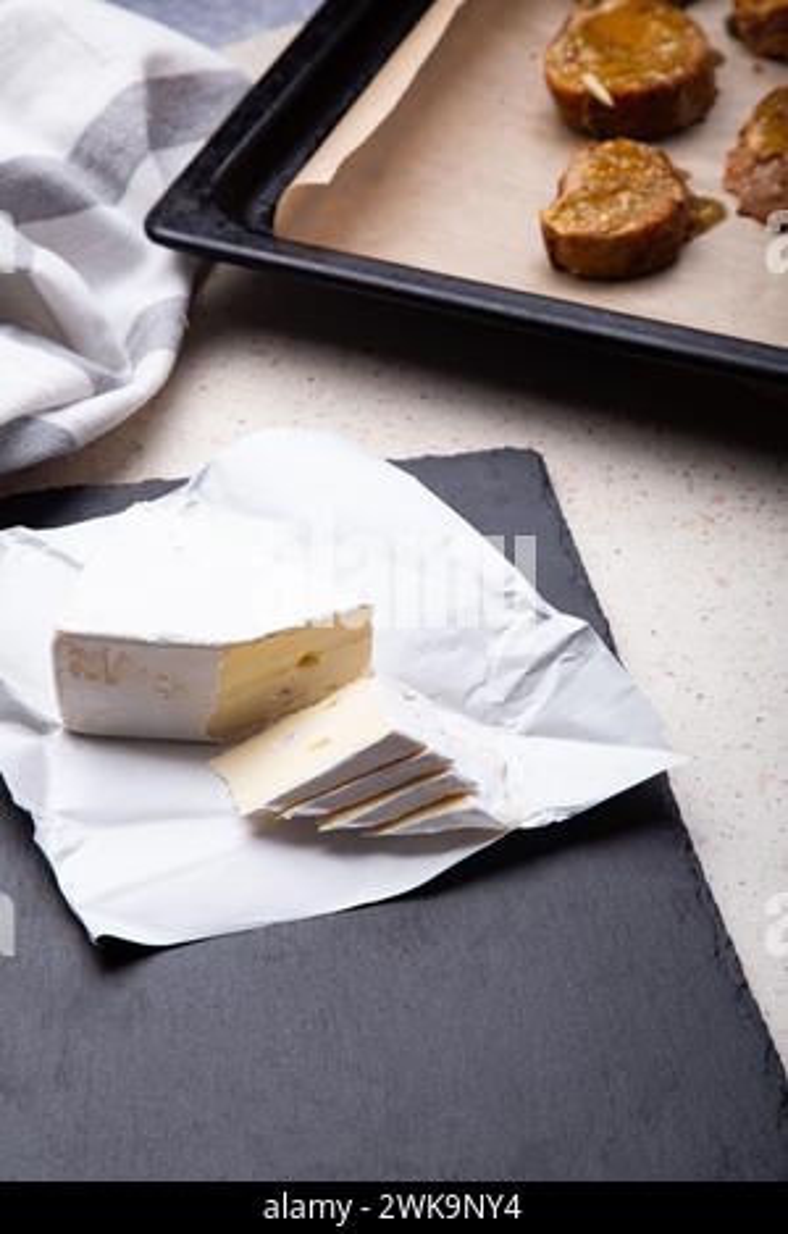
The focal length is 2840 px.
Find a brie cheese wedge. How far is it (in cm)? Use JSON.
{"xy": [200, 634], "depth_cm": 82.9}
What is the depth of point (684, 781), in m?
0.856
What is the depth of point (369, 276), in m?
0.963
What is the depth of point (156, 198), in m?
1.027
